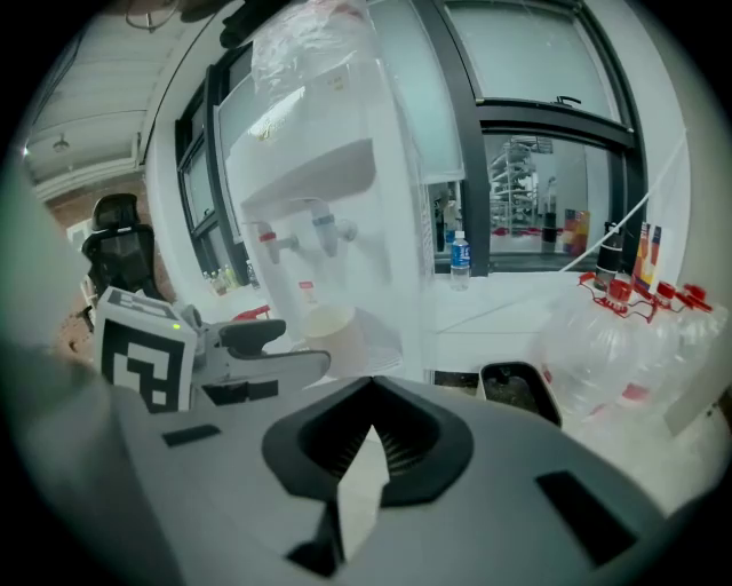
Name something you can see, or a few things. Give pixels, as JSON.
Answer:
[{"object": "cup", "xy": [331, 327]}]

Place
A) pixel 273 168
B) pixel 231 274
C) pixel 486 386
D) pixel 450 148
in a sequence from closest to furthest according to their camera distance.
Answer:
pixel 273 168 → pixel 486 386 → pixel 450 148 → pixel 231 274

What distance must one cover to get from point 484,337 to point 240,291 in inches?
59.87

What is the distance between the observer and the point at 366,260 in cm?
22.8

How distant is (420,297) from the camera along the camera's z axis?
199 millimetres

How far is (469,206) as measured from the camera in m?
0.592

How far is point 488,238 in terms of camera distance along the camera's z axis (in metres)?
0.594

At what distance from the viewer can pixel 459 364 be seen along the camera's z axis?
0.486m

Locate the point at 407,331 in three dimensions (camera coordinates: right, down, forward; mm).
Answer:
(47, 49, 218)

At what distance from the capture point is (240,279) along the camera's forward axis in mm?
1262

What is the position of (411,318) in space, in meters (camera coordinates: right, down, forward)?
(0.049, 0.031, 0.208)

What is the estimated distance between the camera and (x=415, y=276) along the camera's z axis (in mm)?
183

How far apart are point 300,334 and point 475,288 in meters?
0.617

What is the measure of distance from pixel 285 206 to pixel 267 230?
0.050 meters

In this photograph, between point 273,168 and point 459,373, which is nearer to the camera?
point 273,168

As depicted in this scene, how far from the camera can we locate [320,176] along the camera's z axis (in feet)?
0.624

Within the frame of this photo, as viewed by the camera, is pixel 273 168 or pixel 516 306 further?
pixel 516 306

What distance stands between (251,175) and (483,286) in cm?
75.1
